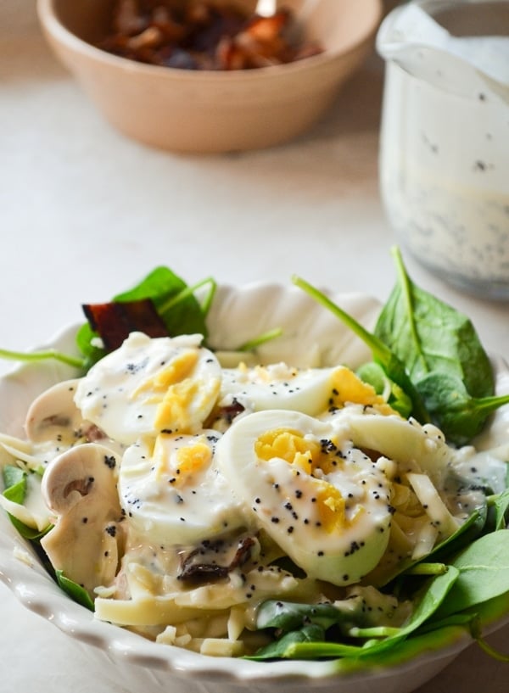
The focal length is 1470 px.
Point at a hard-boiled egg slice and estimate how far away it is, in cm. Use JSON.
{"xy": [295, 388], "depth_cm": 44.4}
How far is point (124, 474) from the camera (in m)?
0.414
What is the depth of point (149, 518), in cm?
40.1
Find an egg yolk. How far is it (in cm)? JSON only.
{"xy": [309, 465], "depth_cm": 40.6}
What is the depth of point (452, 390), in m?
0.465
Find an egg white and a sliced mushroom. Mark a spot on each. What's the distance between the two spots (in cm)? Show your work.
Egg white: at (313, 498), depth ≈ 39.8 cm
Sliced mushroom: at (85, 516), depth ≈ 41.6 cm
Gap in the image plane ≈ 6.4 cm
Depth gap = 41.6 - 39.8 = 1.8 cm
Straight-line distance = √(gap in the image plane² + depth gap²) = √(6.4² + 1.8²) = 6.6 cm
